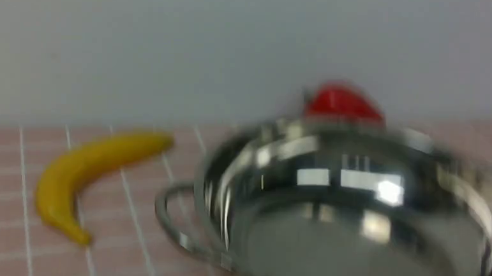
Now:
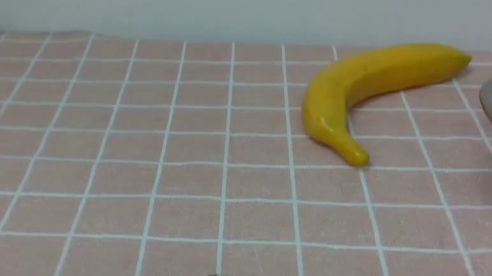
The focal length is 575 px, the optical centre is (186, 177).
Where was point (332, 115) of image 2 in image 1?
[59, 205]
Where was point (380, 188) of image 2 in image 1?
[101, 263]
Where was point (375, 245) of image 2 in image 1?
out of view
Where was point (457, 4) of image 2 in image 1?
[160, 85]
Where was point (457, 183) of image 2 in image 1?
[159, 250]
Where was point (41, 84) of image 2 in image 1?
out of view
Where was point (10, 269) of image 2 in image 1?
out of view
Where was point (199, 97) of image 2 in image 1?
out of view
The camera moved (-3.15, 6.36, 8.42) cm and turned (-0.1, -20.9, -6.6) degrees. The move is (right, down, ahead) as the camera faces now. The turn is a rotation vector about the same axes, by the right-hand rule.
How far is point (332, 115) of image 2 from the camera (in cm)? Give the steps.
In image 1: (59, 205)
Lens distortion: small
Without the rotation = (59, 205) rotated by (0.1, 20.9, 6.6) degrees = (269, 201)
Disparity in y = 201 − 115 = 86 px
Pixels from centre = 201 − 177 = 24 px
Depth = (focal length × move down − pixels from centre × move ahead) / disparity = (575 × 6.36 − 24 × 8.42) / 86 = (3657 − 202.08) / 86 = 3454.92 / 86 = 40.2 cm
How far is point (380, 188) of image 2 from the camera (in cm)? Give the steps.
In image 1: (101, 263)
Lens distortion: small
Without the rotation = (101, 263) rotated by (0.1, 20.9, 6.6) degrees = (303, 265)
Disparity in x = 303 − 380 = -77 px
Pixels from centre = 303 − 186 = 117 px
Depth = (focal length × move right − pixels from centre × move ahead) / disparity = (575 × (-3.15) − 117 × 8.42) / (-77) = (-1811.25 − 985.14) / (-77) = -2796.39 / (-77) = 36.3 cm
